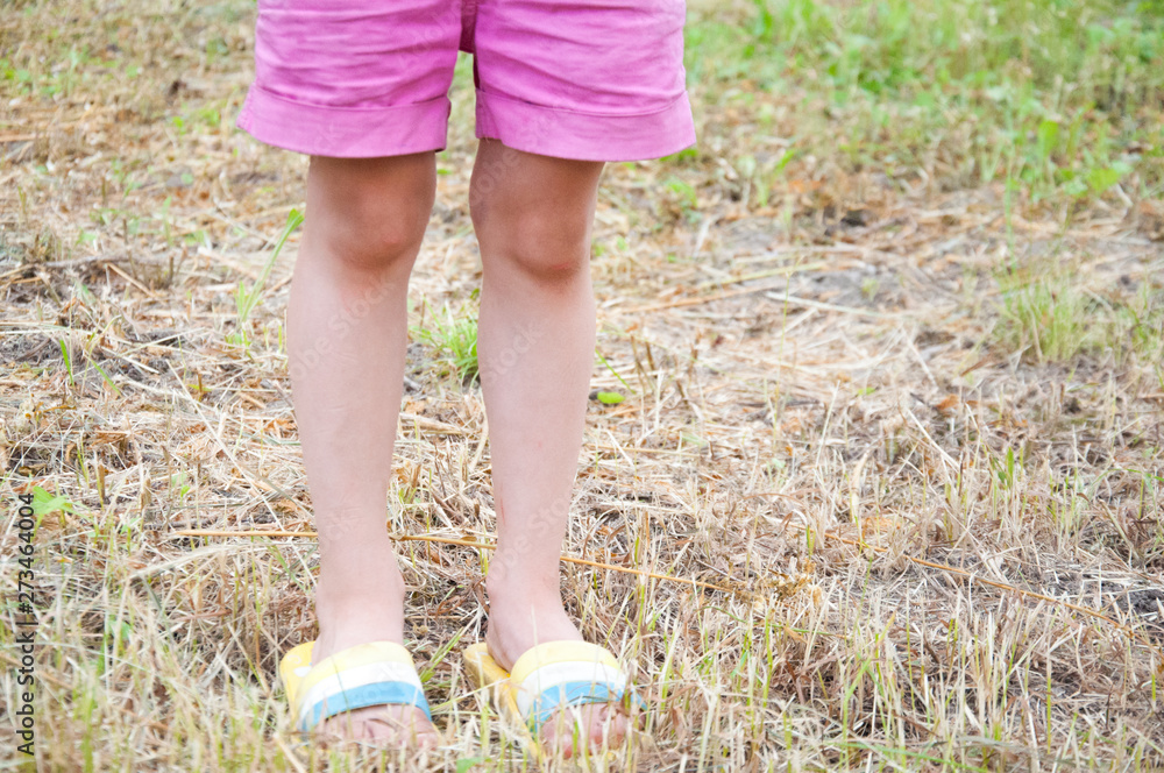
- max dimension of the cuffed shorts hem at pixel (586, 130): 15.0 centimeters
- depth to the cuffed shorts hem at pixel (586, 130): 106.6 centimeters
